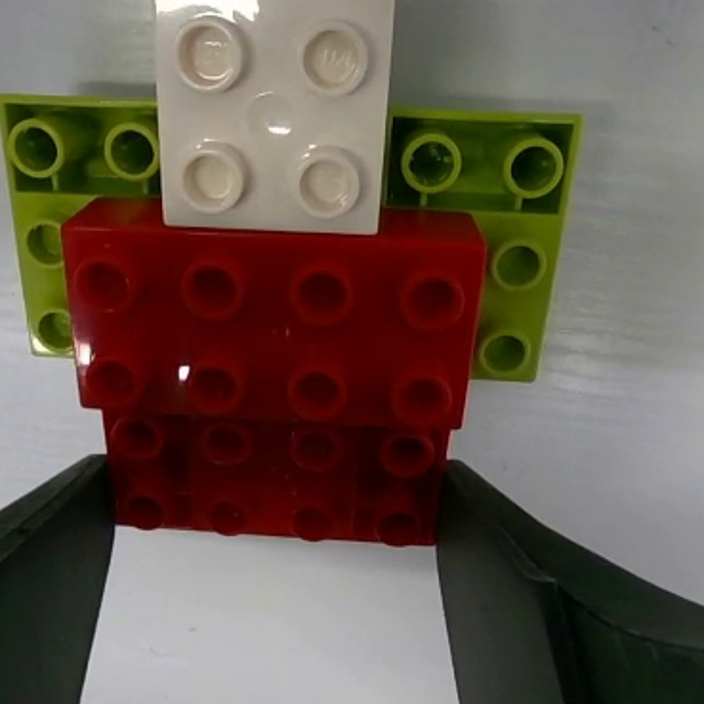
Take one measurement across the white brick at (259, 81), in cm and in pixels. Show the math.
Real size ≈ 3.1 cm
Edges: (157, 81), (390, 81)
Apparent size = 390 − 157 = 233 px
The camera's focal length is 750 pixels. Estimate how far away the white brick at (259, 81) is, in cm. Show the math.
Depth = focal length × real size / apparent size = 750 × 3.1 / 233 = 10.0 cm
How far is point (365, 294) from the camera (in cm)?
11.2
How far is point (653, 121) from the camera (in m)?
0.147
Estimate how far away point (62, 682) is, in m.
0.115
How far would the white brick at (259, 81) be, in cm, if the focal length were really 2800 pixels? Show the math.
Depth = focal length × real size / apparent size = 2800 × 3.1 / 233 = 37.3 cm
